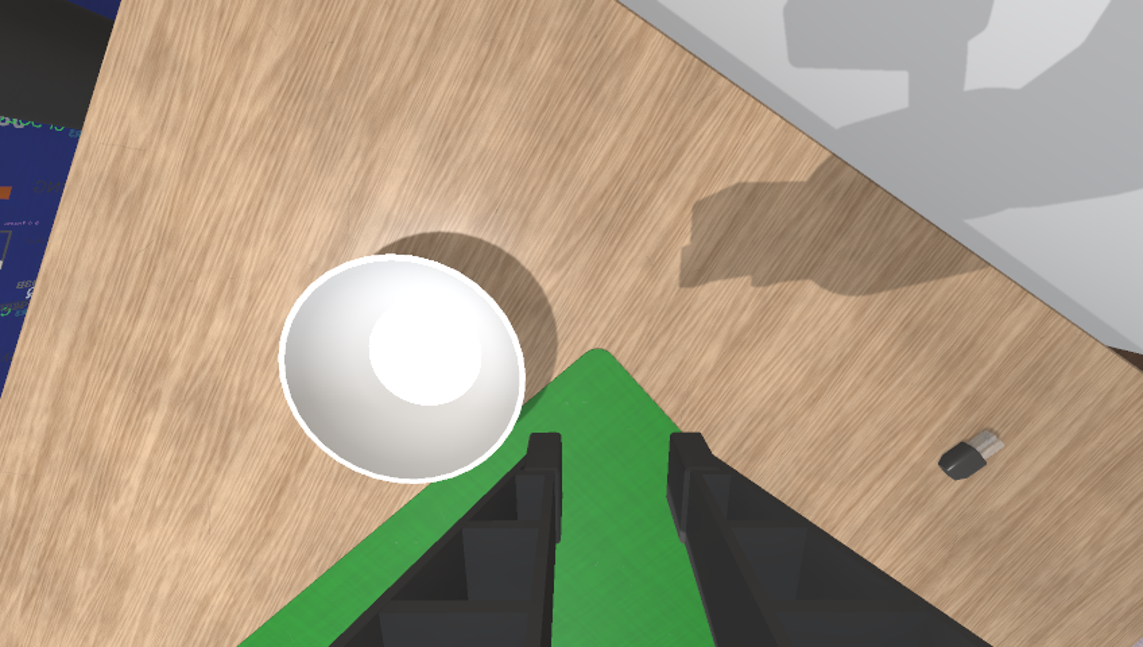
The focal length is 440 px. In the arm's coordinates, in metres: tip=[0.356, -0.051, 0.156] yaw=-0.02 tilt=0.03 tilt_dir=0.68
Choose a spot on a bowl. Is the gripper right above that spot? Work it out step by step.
Bowl: pixel (402, 368)
Where the gripper would land: (584, 316)
Error right in the picture ≈ -0.111 m
Error up in the picture ≈ -0.030 m
Picture right, in the arm's axes = (cos(yaw), sin(yaw)) = (cos(-0.02), sin(-0.02)) = (1.000, -0.020)
Picture up, in the arm's axes = (-sin(yaw), cos(yaw)) = (0.020, 1.000)
Move = error right × picture right + error up × picture up = -0.111 × (1.000, -0.020) + (-0.030) × (0.020, 1.000) = (-0.112, -0.028) m
Target = tip + move = (0.356, -0.051) + (-0.112, -0.028) = (0.244, -0.079) m
Length of the move = √((-0.112)² + (-0.028)²) = 0.115 m
Lined up (within 0.02 m)? 0.115 ≥ 0.02, so no
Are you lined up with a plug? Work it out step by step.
Plug: pixel (969, 456)
Where the gripper would land: (584, 316)
Error right in the picture ≈ 0.248 m
Error up in the picture ≈ -0.093 m
Picture right, in the arm's axes = (cos(yaw), sin(yaw)) = (cos(-0.02), sin(-0.02)) = (1.000, -0.020)
Picture up, in the arm's axes = (-sin(yaw), cos(yaw)) = (0.020, 1.000)
Move = error right × picture right + error up × picture up = 0.248 × (1.000, -0.020) + (-0.093) × (0.020, 1.000) = (0.246, -0.098) m
Target = tip + move = (0.356, -0.051) + (0.246, -0.098) = (0.602, -0.149) m
Length of the move = √(0.246² + (-0.098)²) = 0.265 m
Lined up (within 0.02 m)? 0.265 ≥ 0.02, so no
